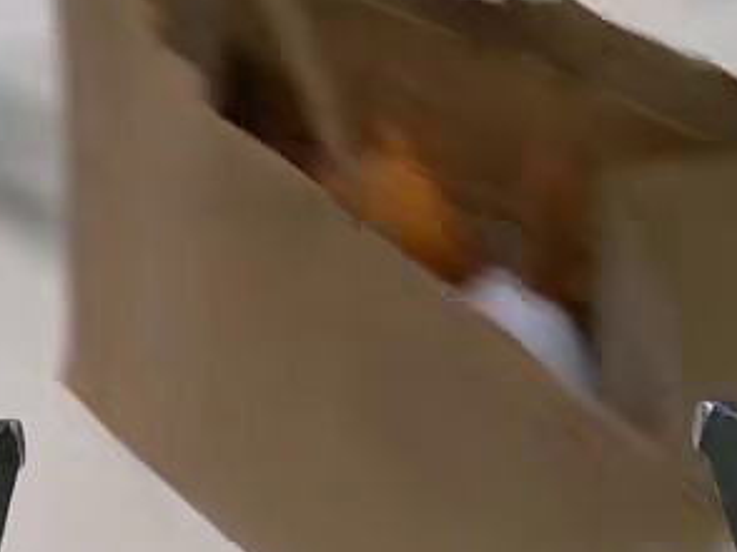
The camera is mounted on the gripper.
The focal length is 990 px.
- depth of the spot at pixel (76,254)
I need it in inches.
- approximately 10.4 inches
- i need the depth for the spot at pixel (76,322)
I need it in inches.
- approximately 11.1 inches
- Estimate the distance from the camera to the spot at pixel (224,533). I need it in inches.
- approximately 10.5 inches
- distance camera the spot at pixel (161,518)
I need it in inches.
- approximately 10.7 inches
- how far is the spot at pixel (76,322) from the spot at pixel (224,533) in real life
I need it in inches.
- approximately 2.9 inches
